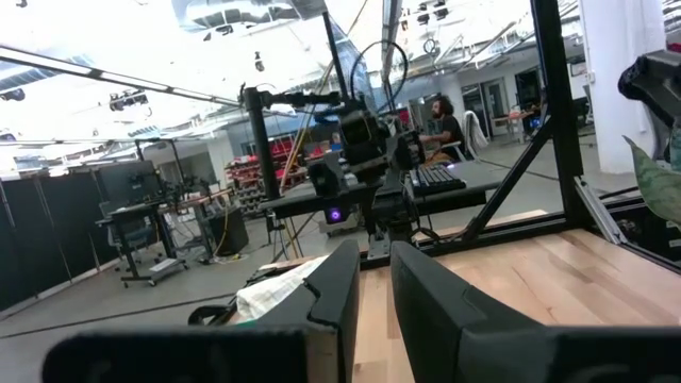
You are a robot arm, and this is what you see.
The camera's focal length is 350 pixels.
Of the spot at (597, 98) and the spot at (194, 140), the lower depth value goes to the spot at (597, 98).
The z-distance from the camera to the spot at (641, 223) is 0.66 metres.
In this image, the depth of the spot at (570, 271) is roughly 0.55 metres.
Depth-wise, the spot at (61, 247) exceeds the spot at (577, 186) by 3.10 metres.
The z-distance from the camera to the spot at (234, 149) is 4.82 metres.
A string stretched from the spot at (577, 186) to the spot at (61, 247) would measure 4.78 metres.
